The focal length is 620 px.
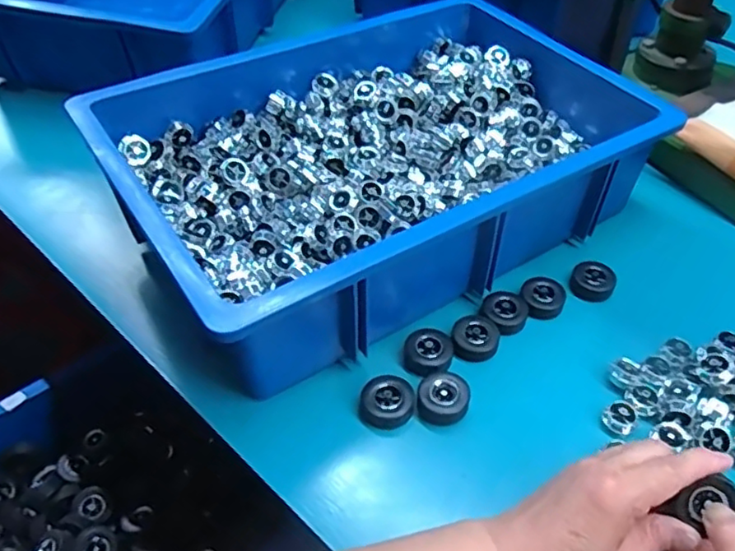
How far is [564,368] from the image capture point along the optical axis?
1.940ft

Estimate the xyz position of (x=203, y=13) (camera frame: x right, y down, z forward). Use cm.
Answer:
(-17.9, -29.0, 70.8)

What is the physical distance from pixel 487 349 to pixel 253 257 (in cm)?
20.6

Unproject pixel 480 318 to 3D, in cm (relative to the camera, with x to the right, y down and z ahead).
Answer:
(9.2, 3.5, 49.5)

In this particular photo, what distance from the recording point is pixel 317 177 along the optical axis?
1.896 ft

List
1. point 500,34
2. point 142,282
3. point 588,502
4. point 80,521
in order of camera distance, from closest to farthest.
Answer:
1. point 588,502
2. point 142,282
3. point 80,521
4. point 500,34

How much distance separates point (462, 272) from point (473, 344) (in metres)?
0.062

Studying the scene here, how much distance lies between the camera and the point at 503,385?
591 mm

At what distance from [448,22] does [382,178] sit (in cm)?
26.3

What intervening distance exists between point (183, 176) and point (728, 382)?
0.494 metres

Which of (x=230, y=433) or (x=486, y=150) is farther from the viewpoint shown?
(x=486, y=150)

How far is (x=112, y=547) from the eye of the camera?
611mm

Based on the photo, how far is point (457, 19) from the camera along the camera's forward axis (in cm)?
73.4

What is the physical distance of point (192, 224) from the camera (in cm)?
56.1

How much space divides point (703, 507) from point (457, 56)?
0.533m

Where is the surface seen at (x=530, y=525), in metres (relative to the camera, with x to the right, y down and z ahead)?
(0.090, 0.138, 0.334)

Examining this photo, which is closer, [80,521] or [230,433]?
[230,433]

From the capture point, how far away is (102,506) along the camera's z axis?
0.639 m

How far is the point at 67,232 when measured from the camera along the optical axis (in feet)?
2.043

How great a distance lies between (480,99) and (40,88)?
0.579 meters

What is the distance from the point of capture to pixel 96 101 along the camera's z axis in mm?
567

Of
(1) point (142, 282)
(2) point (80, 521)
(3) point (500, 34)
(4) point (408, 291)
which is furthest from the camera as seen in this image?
(3) point (500, 34)
